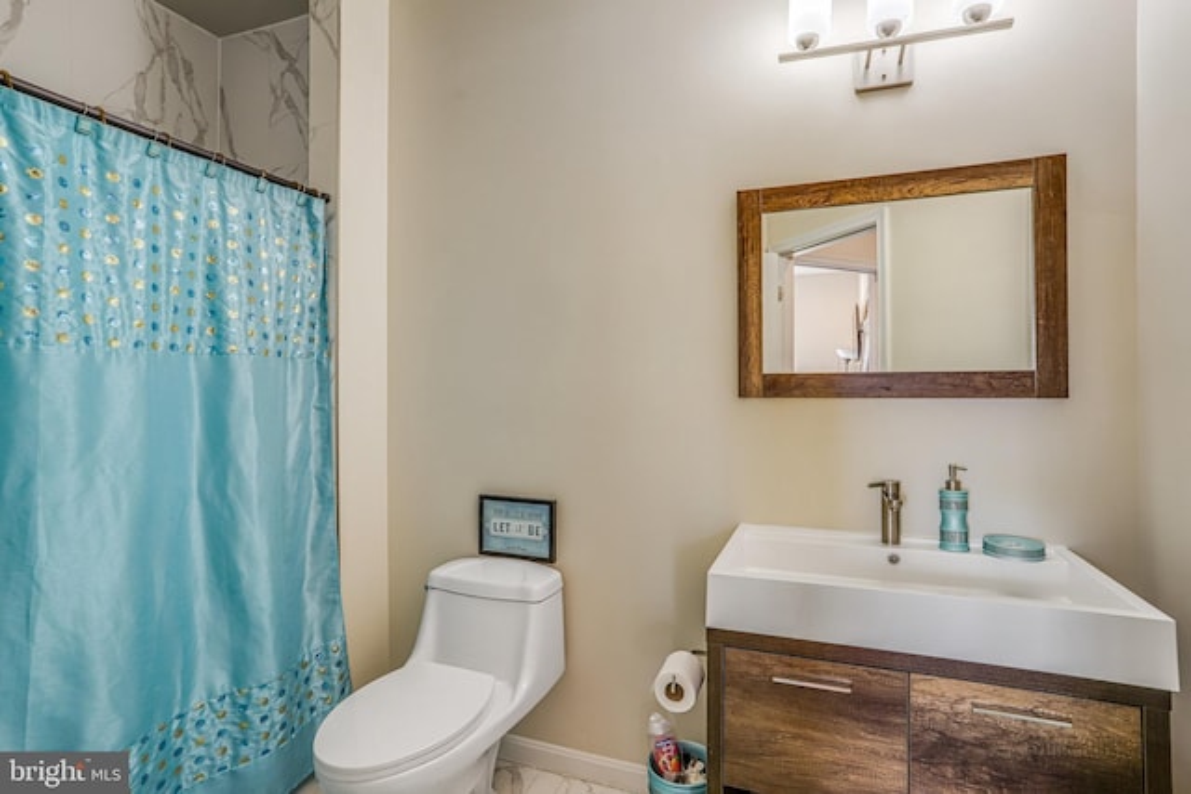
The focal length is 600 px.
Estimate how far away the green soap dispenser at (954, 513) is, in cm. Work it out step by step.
Edge pixels: (953, 463), (954, 552)
True size ≈ 21.6 cm
Size in the image = √((954 − 953)² + (552 − 463)²) = 89 px
Distance from the camera = focal length × true size / size in the image = 600 × 21.6 / 89 = 145.6 cm
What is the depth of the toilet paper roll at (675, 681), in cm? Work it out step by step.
Edge pixels: (679, 649), (679, 714)
True size ≈ 16.4 cm
Size in the image = 714 − 649 = 65 px
Distance from the camera = focal length × true size / size in the image = 600 × 16.4 / 65 = 151.4 cm
